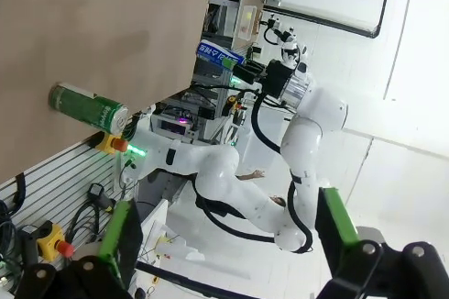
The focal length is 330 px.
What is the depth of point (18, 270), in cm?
66.9
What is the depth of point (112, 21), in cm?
64.0
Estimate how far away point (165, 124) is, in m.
3.199
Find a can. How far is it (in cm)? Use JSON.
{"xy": [95, 111], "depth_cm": 49.8}
